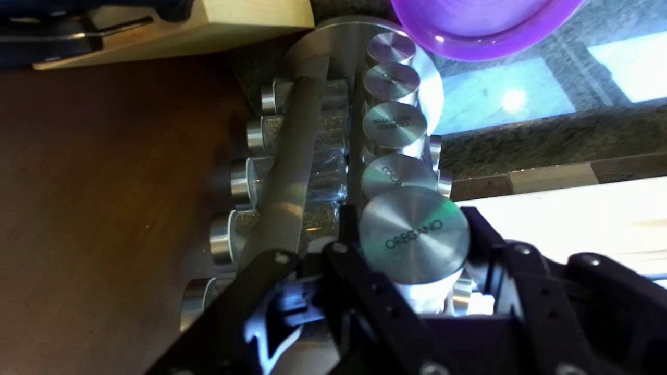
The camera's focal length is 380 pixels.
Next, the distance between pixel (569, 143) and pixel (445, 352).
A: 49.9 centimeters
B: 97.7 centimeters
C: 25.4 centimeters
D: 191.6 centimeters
A
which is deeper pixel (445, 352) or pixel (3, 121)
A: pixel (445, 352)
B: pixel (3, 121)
B
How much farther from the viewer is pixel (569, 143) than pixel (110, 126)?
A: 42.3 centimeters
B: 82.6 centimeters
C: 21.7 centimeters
C
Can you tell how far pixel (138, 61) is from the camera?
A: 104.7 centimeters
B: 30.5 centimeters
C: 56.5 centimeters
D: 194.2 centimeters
B
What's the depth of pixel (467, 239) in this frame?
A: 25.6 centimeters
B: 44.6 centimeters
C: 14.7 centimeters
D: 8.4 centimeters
C
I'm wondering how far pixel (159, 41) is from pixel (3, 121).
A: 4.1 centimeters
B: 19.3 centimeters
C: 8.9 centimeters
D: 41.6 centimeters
C
